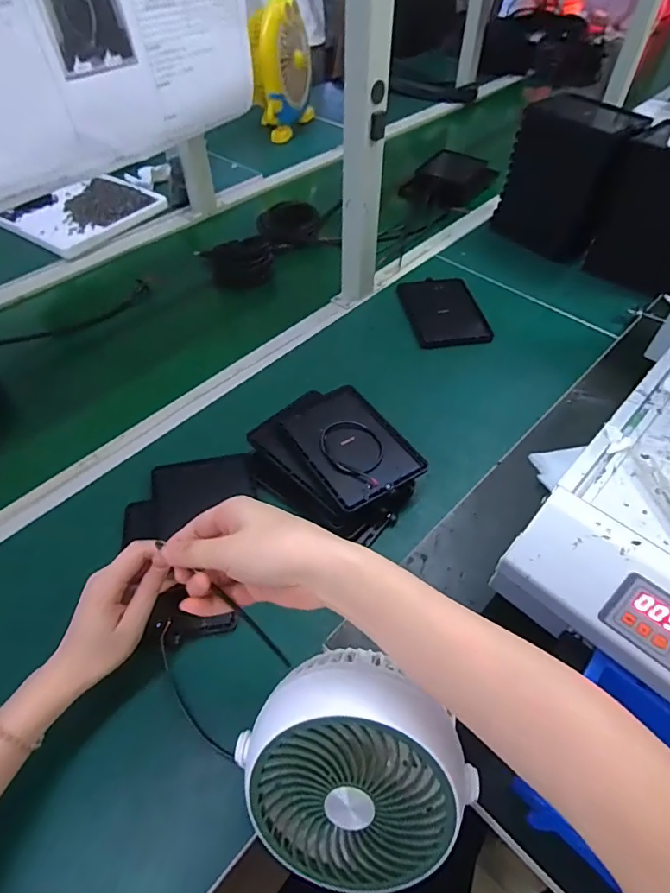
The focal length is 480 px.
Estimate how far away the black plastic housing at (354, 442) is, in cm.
58.0
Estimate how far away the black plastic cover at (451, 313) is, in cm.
79.7
